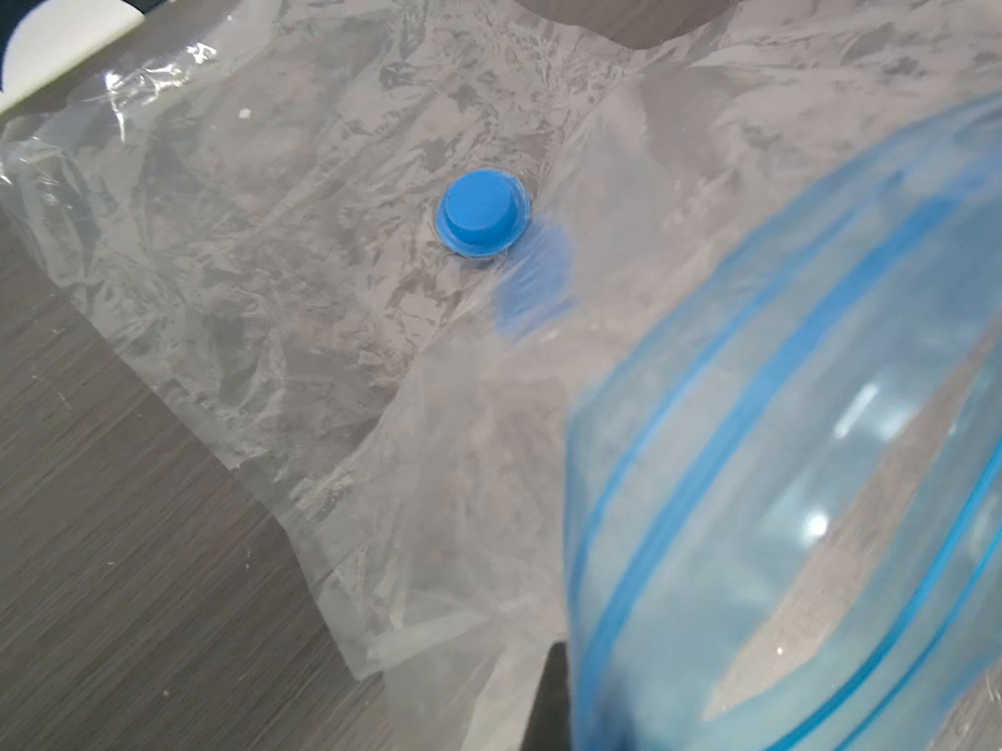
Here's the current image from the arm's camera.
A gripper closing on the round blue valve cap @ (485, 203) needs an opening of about 0.048 m.
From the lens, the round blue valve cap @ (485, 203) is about 0.242 m away.
